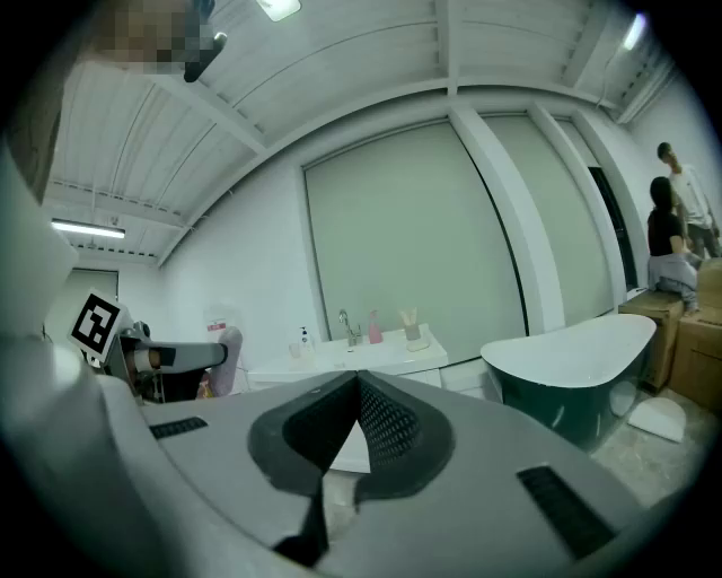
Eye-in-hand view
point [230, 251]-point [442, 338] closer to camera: point [442, 338]
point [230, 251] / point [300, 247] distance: 3.6 ft
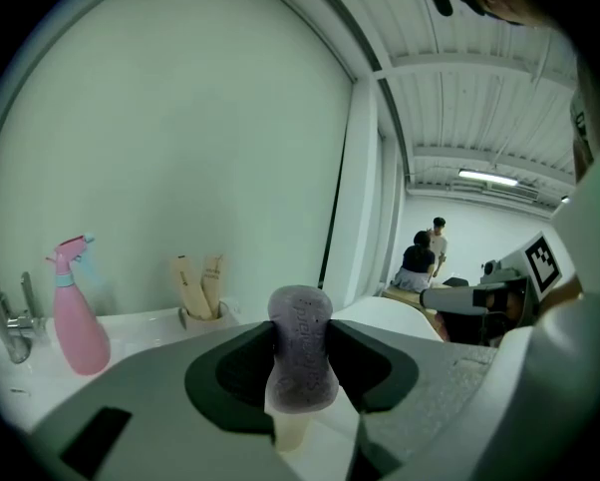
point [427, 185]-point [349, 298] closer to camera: point [349, 298]
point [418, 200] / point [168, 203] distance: 14.8 ft
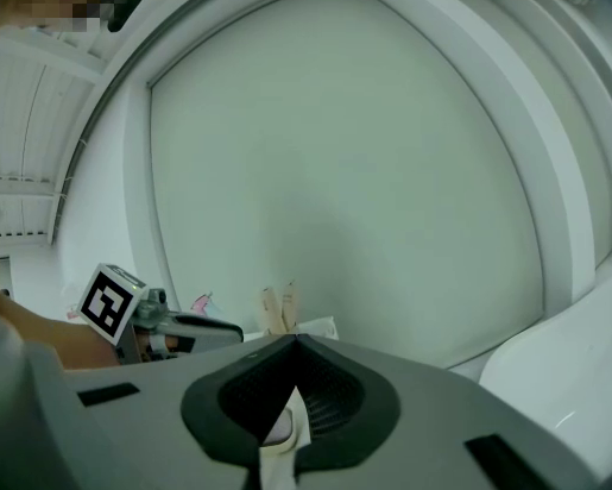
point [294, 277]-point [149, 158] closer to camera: point [294, 277]
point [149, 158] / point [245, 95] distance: 2.3 ft
